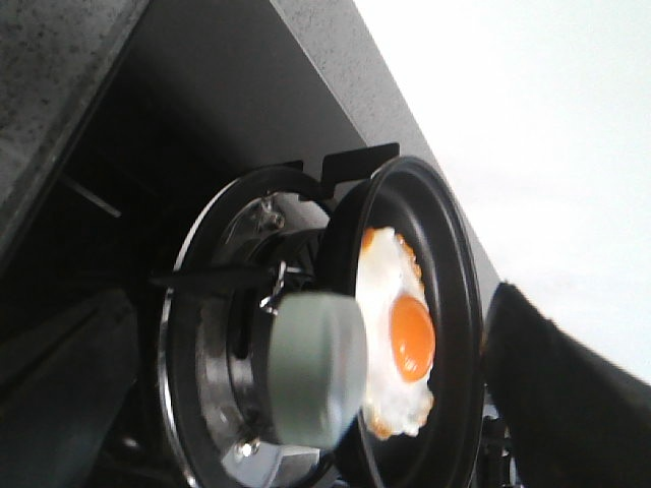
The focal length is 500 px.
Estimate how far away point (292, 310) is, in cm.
10.4
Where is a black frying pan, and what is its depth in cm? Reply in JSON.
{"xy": [458, 306], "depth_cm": 31.0}
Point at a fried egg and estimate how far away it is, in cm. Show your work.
Location: (399, 327)
Opposite edges: (391, 228), (401, 432)
Size in pixels = √((401 - 391)² + (432 - 228)²) = 204 px
Real size ≈ 9.5 cm
Depth = focal length · real size / size in pixels = 500 · 9.5 / 204 = 23.3 cm
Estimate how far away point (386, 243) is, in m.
0.24
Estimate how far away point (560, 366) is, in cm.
7.8
